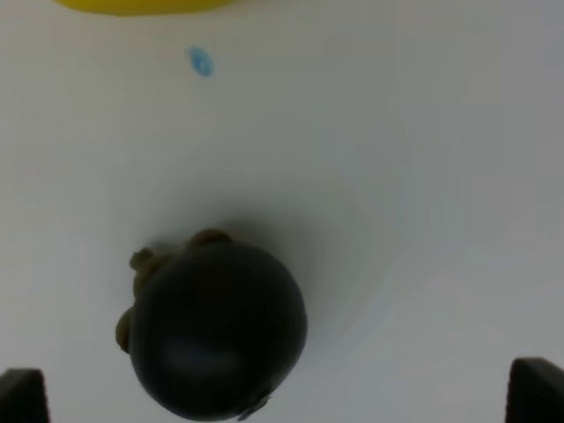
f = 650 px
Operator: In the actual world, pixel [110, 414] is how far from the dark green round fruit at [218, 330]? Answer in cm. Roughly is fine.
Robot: Somewhere around 10 centimetres.
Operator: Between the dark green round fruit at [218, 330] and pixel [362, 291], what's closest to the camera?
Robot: Looks like the dark green round fruit at [218, 330].
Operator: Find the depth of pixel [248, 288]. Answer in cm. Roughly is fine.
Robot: I'd estimate 22 centimetres.
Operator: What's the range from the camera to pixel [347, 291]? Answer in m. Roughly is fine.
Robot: 0.27 metres from the camera.
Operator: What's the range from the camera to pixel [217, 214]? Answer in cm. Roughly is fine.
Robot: It's roughly 26 centimetres from the lens.
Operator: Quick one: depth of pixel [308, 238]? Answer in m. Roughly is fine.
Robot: Around 0.26 metres.
